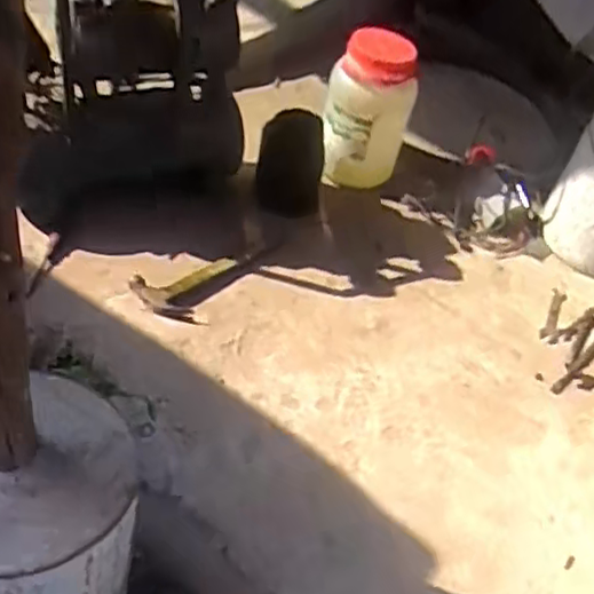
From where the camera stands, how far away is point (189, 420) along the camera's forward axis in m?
1.23

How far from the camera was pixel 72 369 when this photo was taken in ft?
4.07

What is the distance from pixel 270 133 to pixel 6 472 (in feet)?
3.06

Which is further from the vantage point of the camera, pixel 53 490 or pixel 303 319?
pixel 303 319

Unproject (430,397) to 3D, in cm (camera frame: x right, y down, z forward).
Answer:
(23.7, 17.9, 131.9)

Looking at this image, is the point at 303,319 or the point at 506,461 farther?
the point at 303,319

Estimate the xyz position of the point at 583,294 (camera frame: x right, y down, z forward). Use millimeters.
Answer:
(577, -2, 1531)

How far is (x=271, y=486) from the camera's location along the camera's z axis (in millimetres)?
1177

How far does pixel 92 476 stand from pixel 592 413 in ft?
2.99

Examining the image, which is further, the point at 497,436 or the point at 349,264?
the point at 349,264

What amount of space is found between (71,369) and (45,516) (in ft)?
1.46

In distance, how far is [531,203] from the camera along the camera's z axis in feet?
5.35

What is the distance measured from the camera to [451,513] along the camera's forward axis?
45.68 inches

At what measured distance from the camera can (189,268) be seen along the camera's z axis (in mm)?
1434

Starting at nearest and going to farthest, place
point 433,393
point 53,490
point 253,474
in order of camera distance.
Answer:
point 53,490
point 253,474
point 433,393

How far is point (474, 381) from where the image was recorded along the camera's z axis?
1351mm

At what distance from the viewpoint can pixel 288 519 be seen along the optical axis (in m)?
1.14

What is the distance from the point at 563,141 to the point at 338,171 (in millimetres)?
459

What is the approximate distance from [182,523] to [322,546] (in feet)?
0.71

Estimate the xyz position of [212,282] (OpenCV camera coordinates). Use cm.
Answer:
(-15.5, -2.4, 140.2)

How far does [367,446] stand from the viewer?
123.4cm

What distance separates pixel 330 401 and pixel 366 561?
28.5cm

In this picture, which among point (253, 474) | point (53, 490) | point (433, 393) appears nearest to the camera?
point (53, 490)
